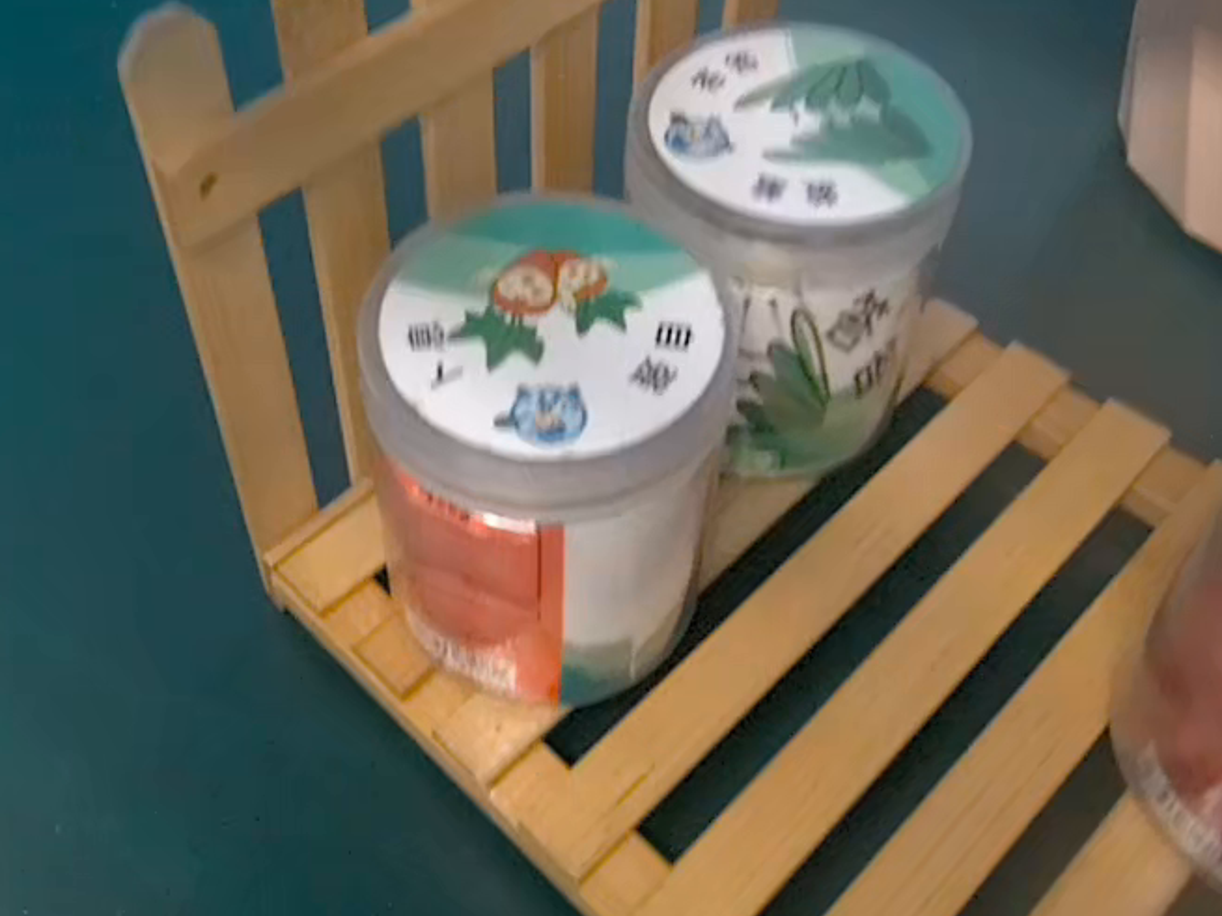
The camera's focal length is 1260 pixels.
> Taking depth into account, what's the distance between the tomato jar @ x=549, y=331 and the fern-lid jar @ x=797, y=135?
approximately 93mm
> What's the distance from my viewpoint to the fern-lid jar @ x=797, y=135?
approximately 320mm
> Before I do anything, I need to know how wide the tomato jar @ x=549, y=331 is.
approximately 73mm
